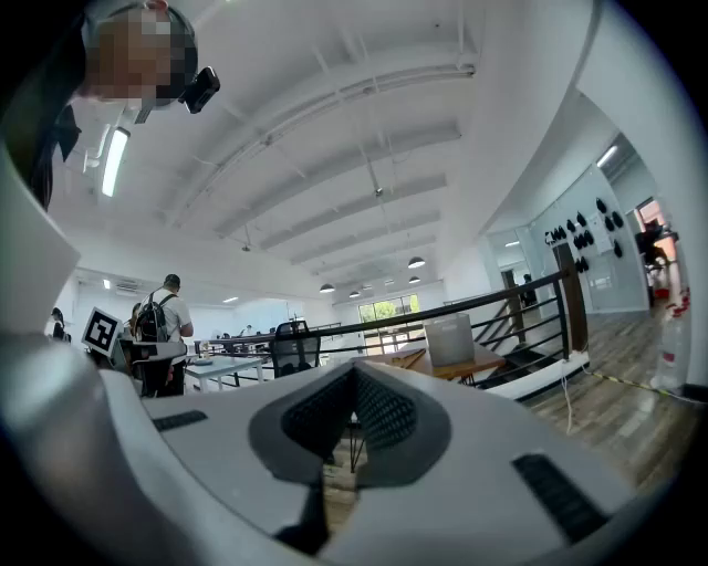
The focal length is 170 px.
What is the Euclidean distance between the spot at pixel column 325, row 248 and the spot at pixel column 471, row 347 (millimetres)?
5345
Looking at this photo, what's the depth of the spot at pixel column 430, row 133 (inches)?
83.6
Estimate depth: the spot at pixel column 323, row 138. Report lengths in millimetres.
2085
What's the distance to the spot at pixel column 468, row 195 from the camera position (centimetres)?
265.4
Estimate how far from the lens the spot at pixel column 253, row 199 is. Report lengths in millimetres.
2958
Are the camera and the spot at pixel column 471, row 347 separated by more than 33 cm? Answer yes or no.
Yes
